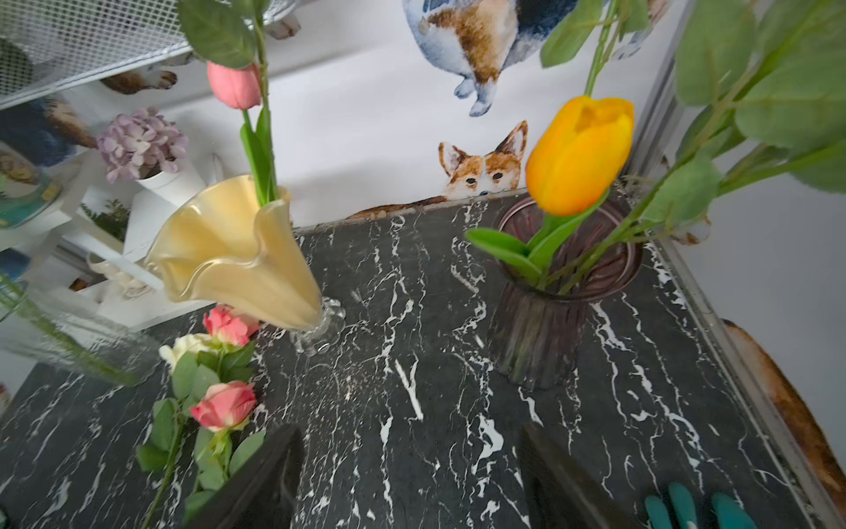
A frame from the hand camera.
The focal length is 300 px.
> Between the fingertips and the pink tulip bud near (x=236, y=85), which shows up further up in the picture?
the pink tulip bud near (x=236, y=85)
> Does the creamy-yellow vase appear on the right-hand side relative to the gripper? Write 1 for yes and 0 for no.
0
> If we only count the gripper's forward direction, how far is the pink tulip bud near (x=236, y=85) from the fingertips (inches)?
7.2
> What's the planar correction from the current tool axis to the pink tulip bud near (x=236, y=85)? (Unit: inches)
5.0 left, 4.0 up
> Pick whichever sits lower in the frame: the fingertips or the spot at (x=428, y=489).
the spot at (x=428, y=489)
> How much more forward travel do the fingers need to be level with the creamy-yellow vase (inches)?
10.6
